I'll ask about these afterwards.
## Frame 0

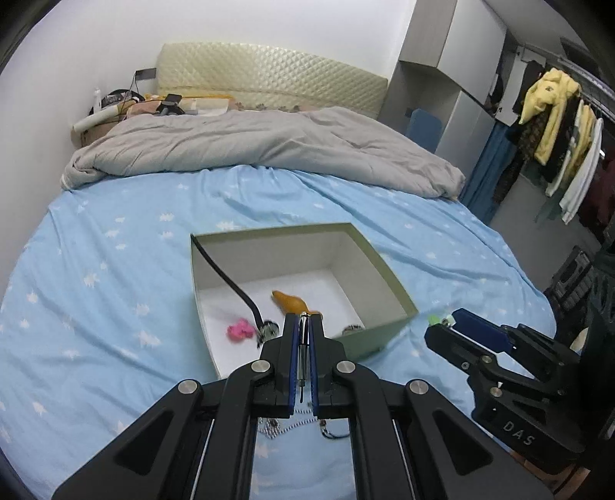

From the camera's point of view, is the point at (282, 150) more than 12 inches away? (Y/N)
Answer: Y.
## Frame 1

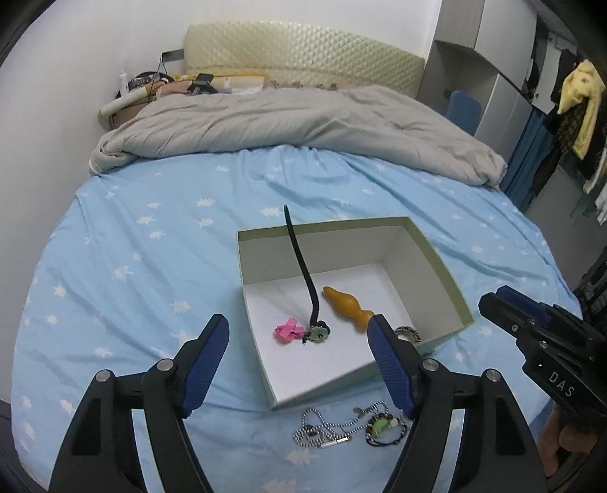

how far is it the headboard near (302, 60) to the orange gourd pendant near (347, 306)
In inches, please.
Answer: Approx. 64.6 inches.
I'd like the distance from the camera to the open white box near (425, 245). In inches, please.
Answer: Approx. 11.6 inches.
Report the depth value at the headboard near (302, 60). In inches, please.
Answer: Approx. 48.6 inches.
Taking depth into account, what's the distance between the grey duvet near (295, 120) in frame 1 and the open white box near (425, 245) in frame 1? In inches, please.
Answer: Approx. 19.8 inches.
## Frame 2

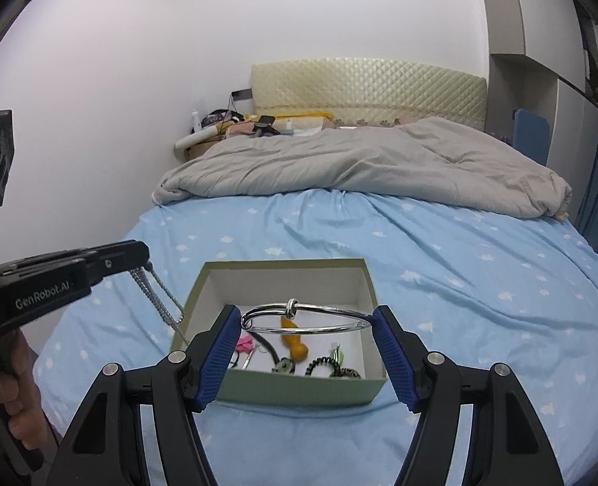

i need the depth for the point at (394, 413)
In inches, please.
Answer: Approx. 9.7 inches.
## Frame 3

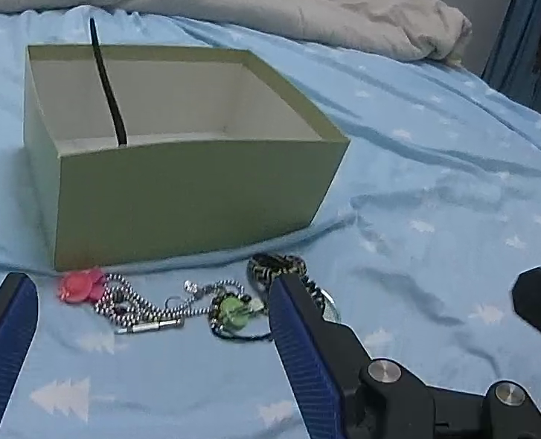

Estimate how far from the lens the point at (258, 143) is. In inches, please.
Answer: Approx. 13.1 inches.
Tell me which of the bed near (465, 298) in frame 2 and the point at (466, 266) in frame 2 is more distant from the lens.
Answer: The point at (466, 266) in frame 2.
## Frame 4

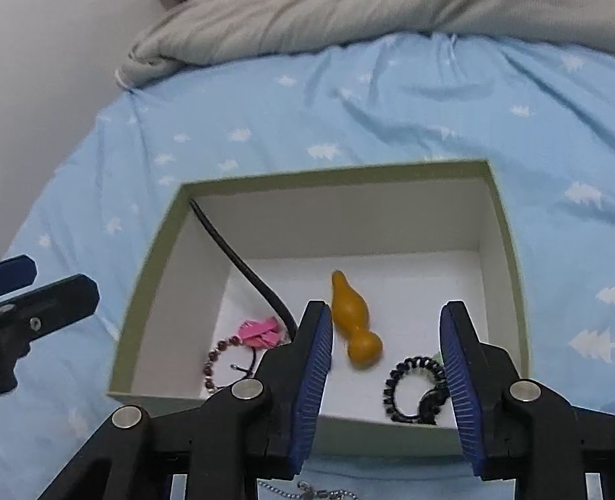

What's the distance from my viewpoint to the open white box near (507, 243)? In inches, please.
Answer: Approx. 8.7 inches.
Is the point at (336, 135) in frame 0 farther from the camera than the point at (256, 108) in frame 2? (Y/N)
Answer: N.
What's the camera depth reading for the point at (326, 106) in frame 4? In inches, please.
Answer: Approx. 20.4 inches.
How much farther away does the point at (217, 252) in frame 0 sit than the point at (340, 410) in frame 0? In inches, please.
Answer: Approx. 9.1 inches.
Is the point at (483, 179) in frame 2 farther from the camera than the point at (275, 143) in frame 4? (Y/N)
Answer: Y.
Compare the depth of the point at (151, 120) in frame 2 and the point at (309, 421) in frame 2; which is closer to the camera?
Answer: The point at (309, 421) in frame 2.
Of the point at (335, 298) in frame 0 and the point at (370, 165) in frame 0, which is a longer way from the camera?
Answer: The point at (370, 165) in frame 0.
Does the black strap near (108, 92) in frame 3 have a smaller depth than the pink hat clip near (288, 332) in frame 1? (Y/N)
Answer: N.
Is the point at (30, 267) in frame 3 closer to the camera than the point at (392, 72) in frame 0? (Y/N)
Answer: Y.
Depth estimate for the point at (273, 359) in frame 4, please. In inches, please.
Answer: Approx. 3.7 inches.
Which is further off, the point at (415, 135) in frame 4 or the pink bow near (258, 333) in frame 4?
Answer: The point at (415, 135) in frame 4.
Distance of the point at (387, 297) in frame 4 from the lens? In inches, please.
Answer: Approx. 13.1 inches.
